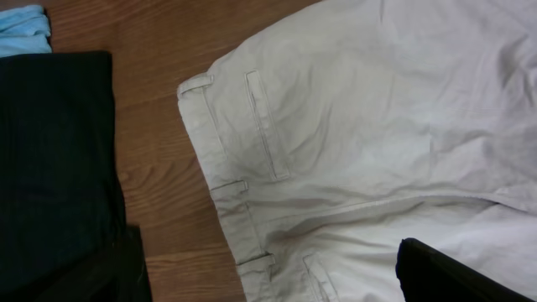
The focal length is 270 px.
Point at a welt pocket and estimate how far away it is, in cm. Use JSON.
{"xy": [258, 99], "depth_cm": 36.2}
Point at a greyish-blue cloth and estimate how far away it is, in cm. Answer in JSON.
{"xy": [25, 28], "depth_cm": 38.3}
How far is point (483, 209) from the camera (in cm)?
33.4
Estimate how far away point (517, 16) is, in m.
0.328
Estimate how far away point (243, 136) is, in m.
0.364
